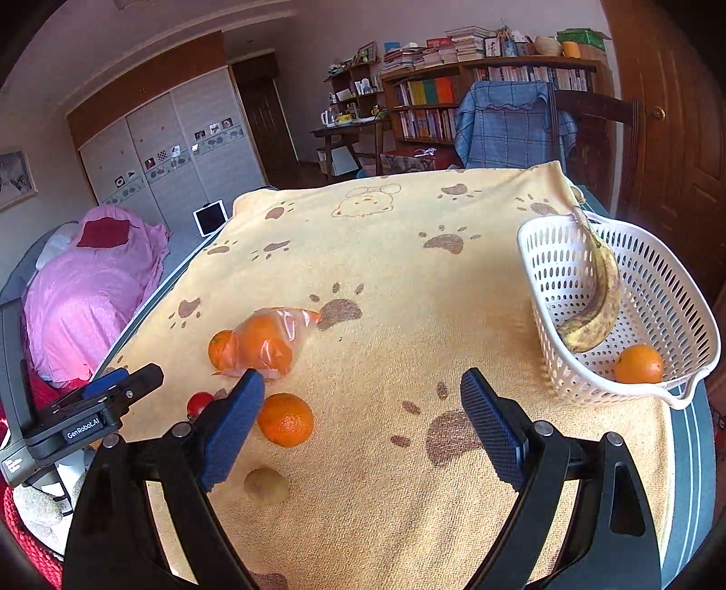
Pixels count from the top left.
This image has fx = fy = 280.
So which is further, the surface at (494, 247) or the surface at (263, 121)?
The surface at (263, 121)

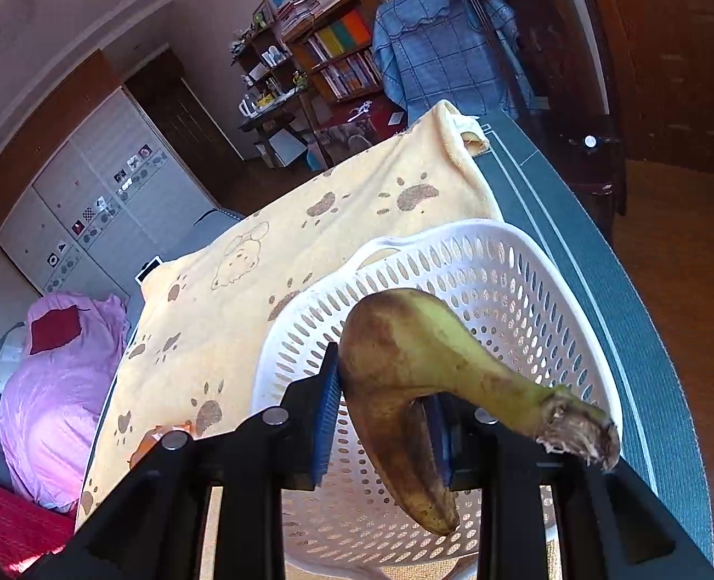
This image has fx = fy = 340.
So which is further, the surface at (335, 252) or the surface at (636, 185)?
The surface at (636, 185)

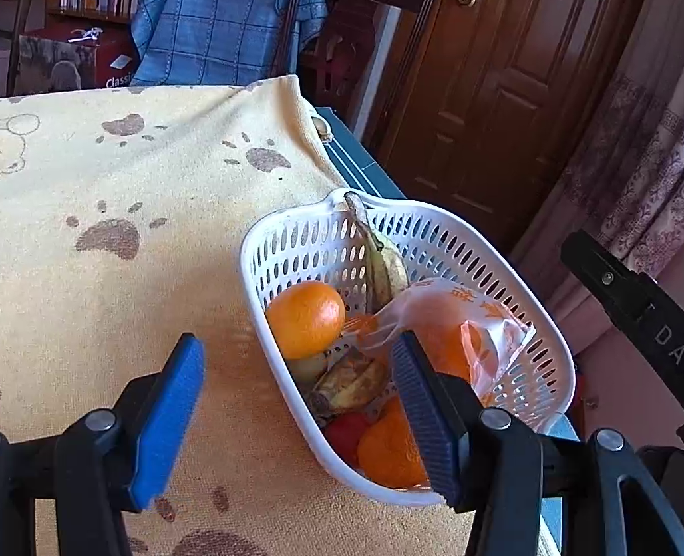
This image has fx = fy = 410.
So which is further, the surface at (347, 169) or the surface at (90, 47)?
The surface at (90, 47)

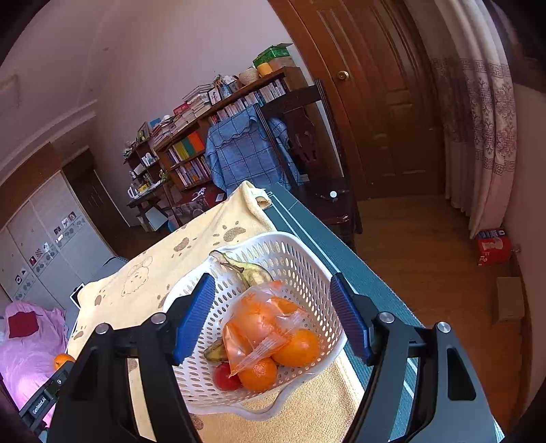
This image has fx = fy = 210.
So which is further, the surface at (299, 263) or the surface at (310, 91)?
The surface at (310, 91)

